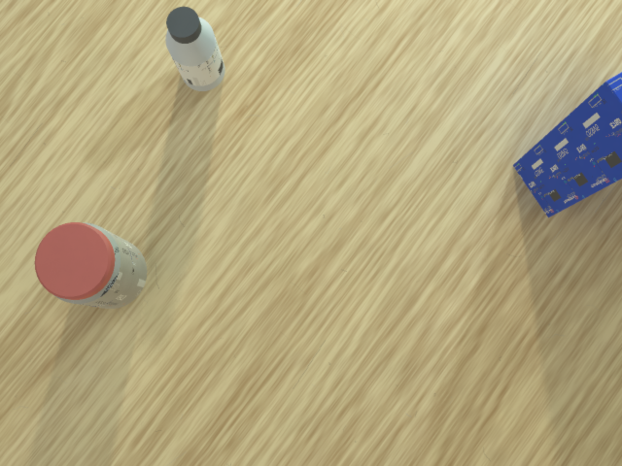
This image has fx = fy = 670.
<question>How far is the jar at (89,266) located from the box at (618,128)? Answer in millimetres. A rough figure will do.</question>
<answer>approximately 424 mm</answer>
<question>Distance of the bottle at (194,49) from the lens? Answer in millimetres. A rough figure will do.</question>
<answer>approximately 619 mm</answer>
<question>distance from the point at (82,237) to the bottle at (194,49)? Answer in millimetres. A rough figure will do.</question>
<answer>approximately 203 mm</answer>
